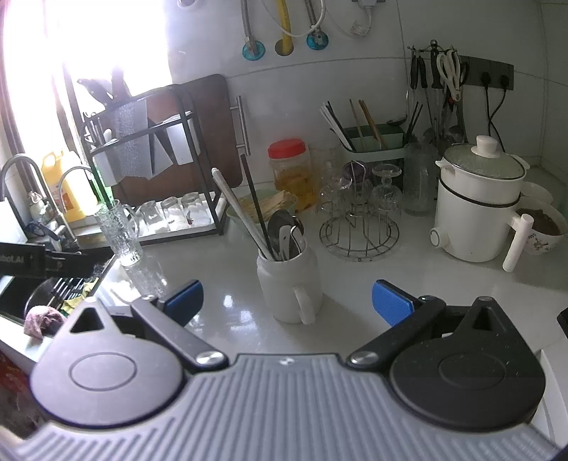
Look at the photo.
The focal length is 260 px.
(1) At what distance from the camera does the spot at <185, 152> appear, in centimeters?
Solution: Close to 52.1 centimeters.
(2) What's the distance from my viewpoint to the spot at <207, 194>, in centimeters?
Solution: 56.0 centimeters, roughly.
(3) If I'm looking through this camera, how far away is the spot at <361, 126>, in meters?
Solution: I'd estimate 0.627 meters.
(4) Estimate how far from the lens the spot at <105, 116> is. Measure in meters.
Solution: Estimated at 0.468 meters.
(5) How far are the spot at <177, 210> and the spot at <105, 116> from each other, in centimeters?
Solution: Just about 30.9 centimeters.
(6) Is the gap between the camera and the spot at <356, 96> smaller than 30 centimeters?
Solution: No
